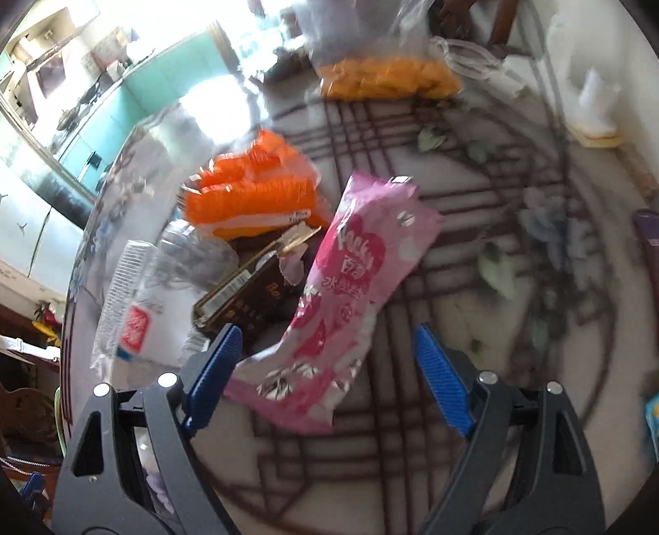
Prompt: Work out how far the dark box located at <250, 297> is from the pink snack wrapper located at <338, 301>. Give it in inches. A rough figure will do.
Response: It's about 2 inches.

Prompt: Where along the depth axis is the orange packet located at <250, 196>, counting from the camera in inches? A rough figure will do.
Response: About 6 inches from the camera.

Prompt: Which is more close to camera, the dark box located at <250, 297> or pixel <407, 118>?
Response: Going with the dark box located at <250, 297>.

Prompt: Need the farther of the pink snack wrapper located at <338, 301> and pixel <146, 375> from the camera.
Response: Pixel <146, 375> is the more distant one.

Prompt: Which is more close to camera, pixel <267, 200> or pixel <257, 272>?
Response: Pixel <257, 272>, by the look of it.

